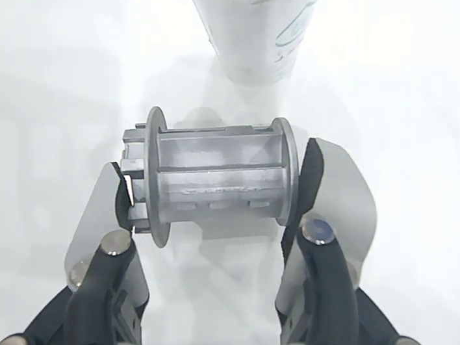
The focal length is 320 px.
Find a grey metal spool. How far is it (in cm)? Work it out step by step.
Pixel: (220, 178)
Opposite edges: (128, 182), (297, 152)
Apparent size = sqrt((297 - 128)^2 + (182 - 152)^2) = 172 px
Physical size: about 5.9 cm
Depth = focal length * physical size / apparent size = 320 * 5.9 / 172 = 11.0 cm
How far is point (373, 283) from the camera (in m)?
0.155
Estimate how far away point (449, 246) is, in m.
0.149
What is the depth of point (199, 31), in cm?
16.3
